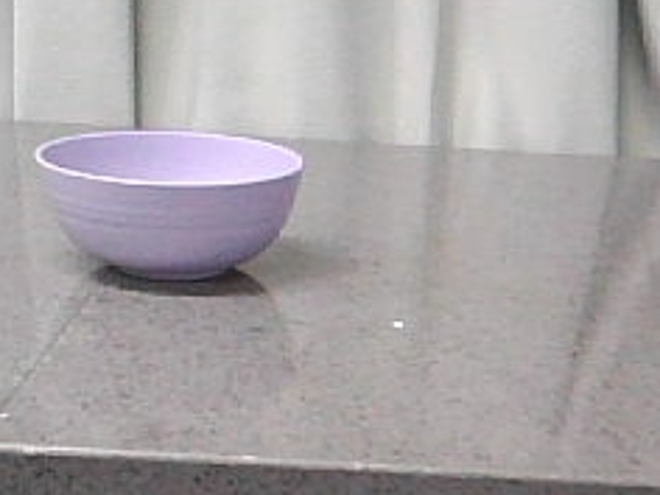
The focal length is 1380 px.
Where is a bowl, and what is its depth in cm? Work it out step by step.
Location: (166, 205)
Edges: (54, 204), (292, 204)
Size in pixels = 292 − 54 = 238 px
Actual size ≈ 11.4 cm
Distance = focal length × actual size ÷ size in pixels = 1380 × 11.4 ÷ 238 = 66.1 cm
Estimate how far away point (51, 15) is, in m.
1.058
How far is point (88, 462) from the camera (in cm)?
49.6
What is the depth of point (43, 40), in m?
1.066
